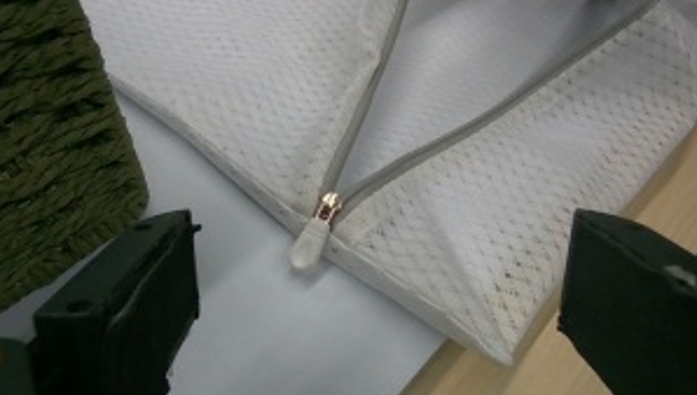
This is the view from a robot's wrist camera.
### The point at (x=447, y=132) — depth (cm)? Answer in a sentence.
The point at (x=447, y=132) is at a depth of 23 centimetres.

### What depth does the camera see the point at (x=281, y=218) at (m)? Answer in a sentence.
From the lens, the point at (x=281, y=218) is about 0.19 metres away.

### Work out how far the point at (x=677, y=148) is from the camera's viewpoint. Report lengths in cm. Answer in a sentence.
The distance from the camera to the point at (x=677, y=148) is 28 centimetres.

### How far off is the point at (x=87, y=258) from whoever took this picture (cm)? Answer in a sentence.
The distance between the lens and the point at (x=87, y=258) is 17 centimetres.

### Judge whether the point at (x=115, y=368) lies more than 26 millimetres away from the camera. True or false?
true

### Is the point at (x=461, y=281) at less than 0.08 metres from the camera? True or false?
false

